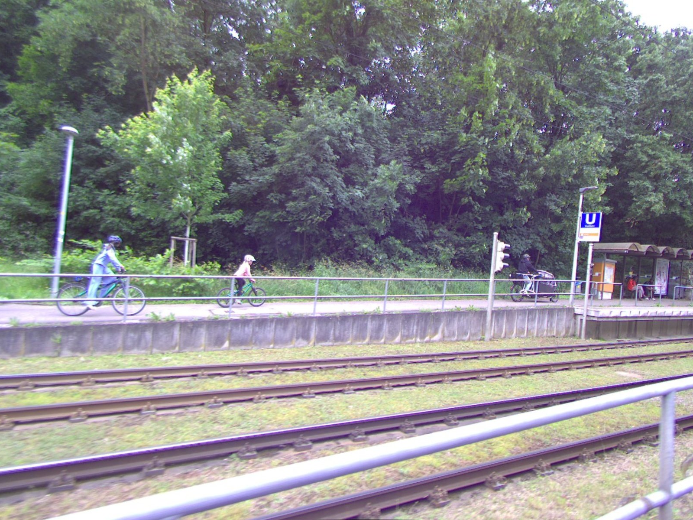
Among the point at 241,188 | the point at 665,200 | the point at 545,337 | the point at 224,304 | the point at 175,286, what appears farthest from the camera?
the point at 665,200

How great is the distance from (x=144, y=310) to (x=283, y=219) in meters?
8.48

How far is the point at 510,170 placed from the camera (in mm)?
17805

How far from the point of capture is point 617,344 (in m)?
13.0

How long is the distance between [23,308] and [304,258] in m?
9.57

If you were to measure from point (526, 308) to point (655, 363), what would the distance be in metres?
3.99

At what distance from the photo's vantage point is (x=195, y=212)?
1528 centimetres

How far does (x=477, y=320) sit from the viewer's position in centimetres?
1271

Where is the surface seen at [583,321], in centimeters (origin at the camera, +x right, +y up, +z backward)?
(852, -211, -1488)

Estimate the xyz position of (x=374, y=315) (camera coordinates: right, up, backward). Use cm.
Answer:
(73, -139, -1102)

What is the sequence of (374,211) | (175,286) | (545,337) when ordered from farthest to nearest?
(374,211)
(545,337)
(175,286)

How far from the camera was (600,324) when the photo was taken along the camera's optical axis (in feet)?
50.3

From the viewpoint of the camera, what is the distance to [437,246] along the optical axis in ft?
61.0

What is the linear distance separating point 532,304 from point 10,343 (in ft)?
44.4

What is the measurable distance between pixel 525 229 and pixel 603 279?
4884 millimetres

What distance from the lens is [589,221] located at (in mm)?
15024

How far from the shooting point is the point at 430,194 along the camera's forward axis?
23524 millimetres

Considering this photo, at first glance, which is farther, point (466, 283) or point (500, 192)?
point (500, 192)

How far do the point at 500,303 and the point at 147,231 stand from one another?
50.5 ft

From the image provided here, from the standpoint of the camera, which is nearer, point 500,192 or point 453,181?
point 453,181

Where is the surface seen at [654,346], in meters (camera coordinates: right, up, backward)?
(9.69, -2.63, -12.89)

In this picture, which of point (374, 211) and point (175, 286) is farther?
point (374, 211)

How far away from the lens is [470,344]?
11.3 meters
